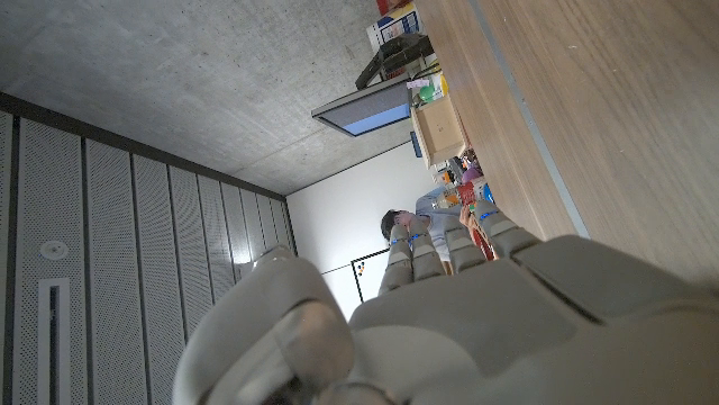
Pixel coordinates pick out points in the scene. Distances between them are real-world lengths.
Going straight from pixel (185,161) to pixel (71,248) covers 3 ft.
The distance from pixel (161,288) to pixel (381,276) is 5 ft.
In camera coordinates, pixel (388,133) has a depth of 7 ft.
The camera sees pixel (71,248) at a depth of 3 ft.
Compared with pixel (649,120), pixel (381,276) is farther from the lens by 6 ft.
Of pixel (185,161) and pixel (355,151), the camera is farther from pixel (355,151).
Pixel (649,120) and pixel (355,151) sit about 7 ft from each other.
